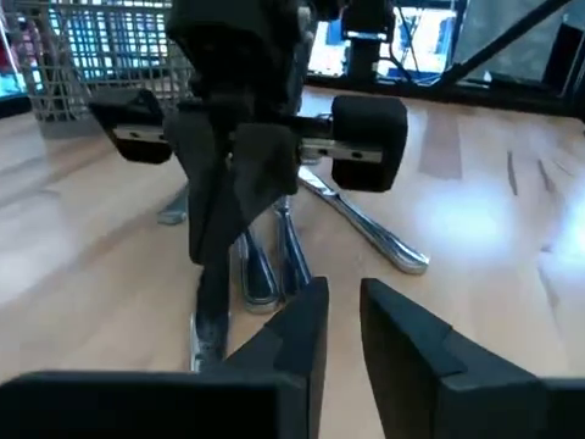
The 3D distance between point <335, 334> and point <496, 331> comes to nine centimetres.
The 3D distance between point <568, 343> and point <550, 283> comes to six centimetres.
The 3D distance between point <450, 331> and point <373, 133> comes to seventeen centimetres.
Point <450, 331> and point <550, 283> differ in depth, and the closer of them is point <450, 331>.
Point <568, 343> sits twenty-one centimetres from the camera.
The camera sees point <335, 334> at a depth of twenty-one centimetres.
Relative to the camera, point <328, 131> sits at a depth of twenty-four centimetres.
